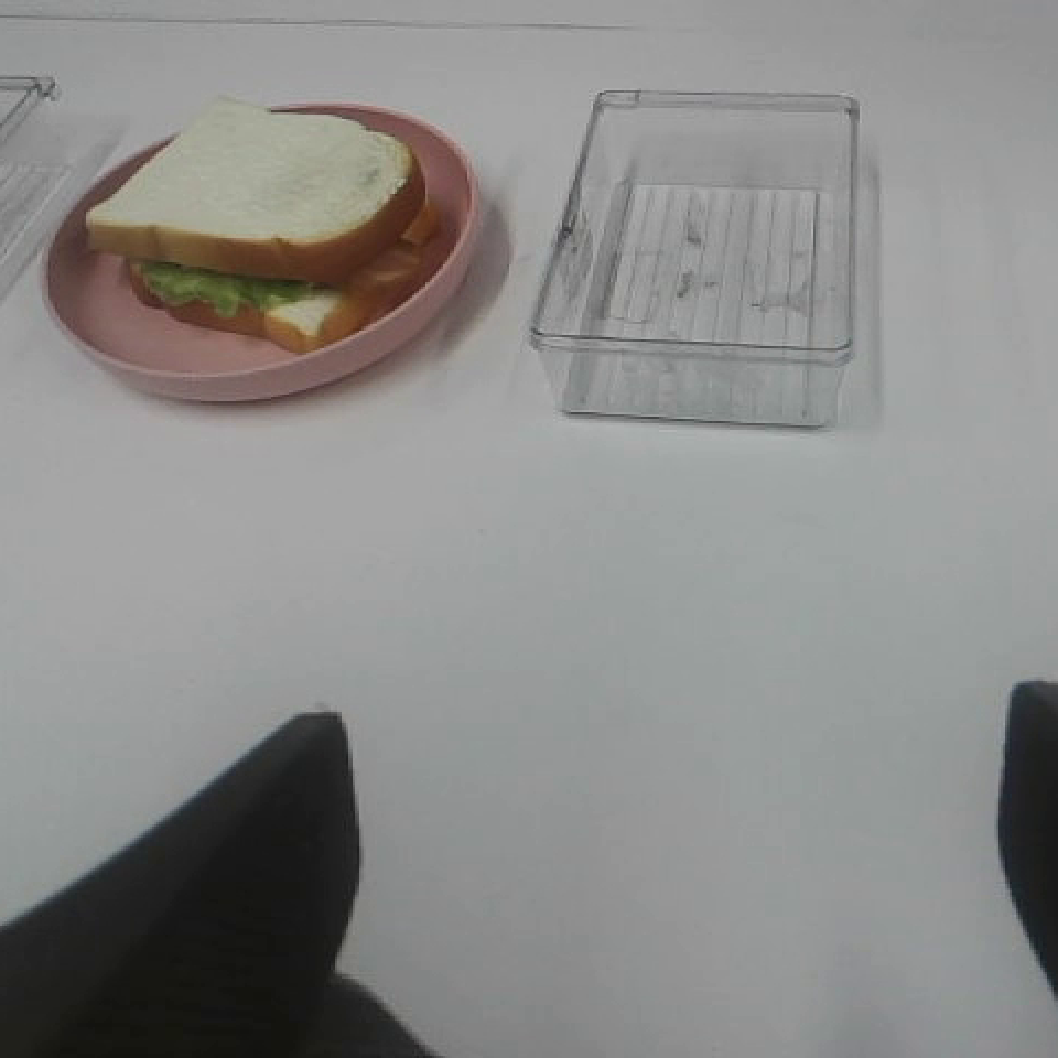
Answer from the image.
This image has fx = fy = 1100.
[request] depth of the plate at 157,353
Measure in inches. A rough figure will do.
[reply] Its depth is about 20 inches.
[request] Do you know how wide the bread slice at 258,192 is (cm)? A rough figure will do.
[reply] Maybe 13 centimetres.
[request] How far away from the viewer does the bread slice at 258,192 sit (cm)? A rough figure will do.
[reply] The depth is 50 centimetres.
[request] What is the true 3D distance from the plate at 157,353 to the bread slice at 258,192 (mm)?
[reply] About 87 millimetres, straight-line.
